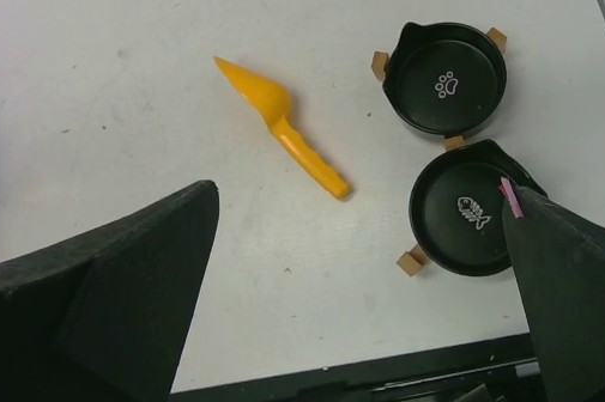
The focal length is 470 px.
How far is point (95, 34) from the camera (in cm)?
66.6
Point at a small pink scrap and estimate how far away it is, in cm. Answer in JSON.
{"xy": [512, 202], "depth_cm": 14.1}
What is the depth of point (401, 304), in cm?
49.8
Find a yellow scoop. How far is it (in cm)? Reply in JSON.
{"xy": [267, 95], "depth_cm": 53.1}
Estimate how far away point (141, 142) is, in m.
0.606
